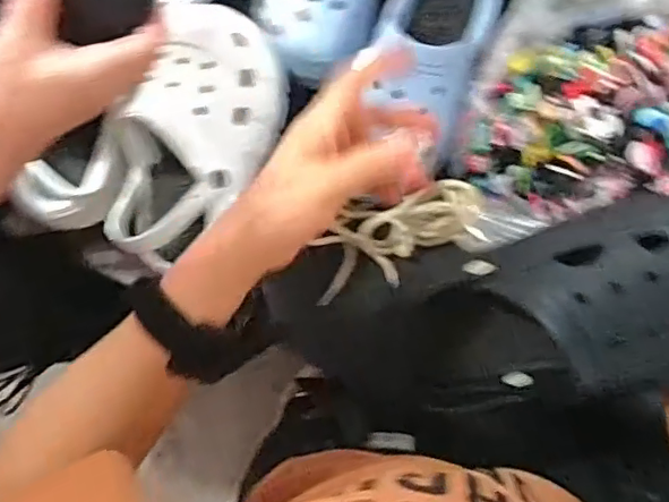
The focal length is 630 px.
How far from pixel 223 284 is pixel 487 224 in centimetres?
30.7

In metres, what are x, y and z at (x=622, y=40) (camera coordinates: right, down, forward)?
(0.258, -0.191, 0.555)

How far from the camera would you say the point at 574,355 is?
38.9 centimetres

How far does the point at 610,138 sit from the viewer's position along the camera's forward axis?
1.790 feet

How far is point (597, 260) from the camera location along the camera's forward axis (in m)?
0.399

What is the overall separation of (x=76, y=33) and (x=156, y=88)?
15.8 cm

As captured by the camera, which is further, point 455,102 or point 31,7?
point 455,102

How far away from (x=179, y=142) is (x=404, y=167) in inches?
9.55

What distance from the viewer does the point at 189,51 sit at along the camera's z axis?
0.542 m

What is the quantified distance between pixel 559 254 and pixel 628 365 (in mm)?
78

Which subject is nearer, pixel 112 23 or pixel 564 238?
pixel 112 23

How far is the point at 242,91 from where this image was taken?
0.547 meters

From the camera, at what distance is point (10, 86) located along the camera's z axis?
36.4 cm

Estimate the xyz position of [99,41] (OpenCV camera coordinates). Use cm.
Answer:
(-14.7, -13.1, 38.3)

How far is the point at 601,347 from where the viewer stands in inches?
15.25

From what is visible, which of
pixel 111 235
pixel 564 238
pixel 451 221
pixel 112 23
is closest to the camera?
pixel 112 23

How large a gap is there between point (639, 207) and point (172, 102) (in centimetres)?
37.3

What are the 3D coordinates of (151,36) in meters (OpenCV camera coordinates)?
(-0.120, -0.141, 0.401)

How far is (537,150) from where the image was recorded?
0.571 metres

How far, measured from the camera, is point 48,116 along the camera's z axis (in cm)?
38.5

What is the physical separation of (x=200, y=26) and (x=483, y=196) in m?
0.302

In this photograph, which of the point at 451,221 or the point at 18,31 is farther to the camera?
the point at 451,221

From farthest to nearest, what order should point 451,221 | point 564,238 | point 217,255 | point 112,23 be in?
point 451,221, point 564,238, point 112,23, point 217,255
